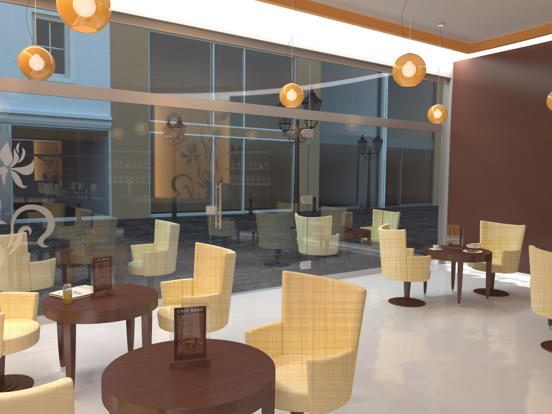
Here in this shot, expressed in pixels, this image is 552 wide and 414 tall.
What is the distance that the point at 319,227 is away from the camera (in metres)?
7.42

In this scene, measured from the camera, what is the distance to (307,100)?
7130 mm

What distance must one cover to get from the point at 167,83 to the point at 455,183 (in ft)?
18.6

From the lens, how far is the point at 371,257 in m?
8.10

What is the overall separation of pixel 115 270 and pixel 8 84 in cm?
231

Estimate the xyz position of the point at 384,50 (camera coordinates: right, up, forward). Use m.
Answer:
(1.77, 2.57, 7.84)

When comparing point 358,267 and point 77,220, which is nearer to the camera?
point 77,220

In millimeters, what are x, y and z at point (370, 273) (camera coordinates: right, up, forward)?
(1604, -1119, 8103)

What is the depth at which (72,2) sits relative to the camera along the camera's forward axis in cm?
261

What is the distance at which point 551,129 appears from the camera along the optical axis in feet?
24.4

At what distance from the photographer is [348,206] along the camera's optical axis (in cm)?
773

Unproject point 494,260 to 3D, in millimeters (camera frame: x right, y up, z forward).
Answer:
(3200, -777, 6998)

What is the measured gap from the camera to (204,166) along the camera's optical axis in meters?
6.24

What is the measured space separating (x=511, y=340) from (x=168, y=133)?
4.51 m

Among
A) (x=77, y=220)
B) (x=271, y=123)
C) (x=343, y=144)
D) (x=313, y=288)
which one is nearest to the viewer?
(x=313, y=288)

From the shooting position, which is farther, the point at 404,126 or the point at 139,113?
the point at 404,126

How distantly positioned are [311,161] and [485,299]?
123 inches

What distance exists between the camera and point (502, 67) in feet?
26.6

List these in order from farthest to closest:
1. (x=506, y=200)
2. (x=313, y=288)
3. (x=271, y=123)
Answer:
(x=506, y=200), (x=271, y=123), (x=313, y=288)

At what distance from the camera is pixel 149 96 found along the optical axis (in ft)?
18.9

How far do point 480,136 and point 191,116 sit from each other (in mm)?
5264

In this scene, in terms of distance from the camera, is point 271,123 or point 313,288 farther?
point 271,123

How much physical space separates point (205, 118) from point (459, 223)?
5281 millimetres
